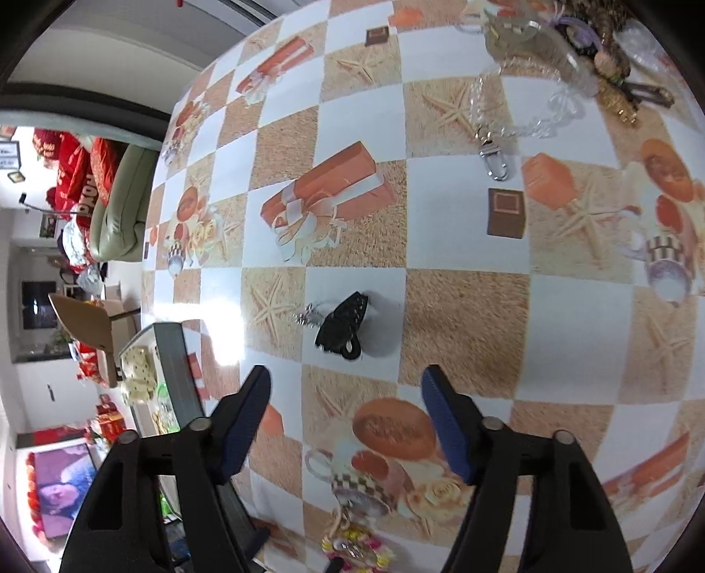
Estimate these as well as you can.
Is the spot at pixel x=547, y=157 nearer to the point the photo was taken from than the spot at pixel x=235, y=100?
yep
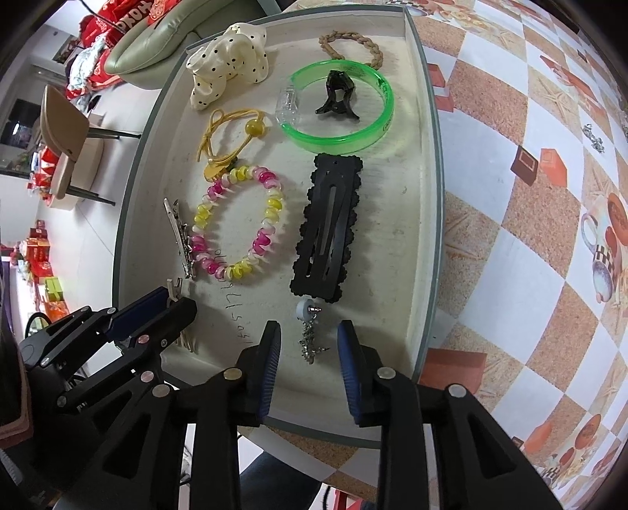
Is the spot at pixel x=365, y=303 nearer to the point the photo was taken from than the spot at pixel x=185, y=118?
yep
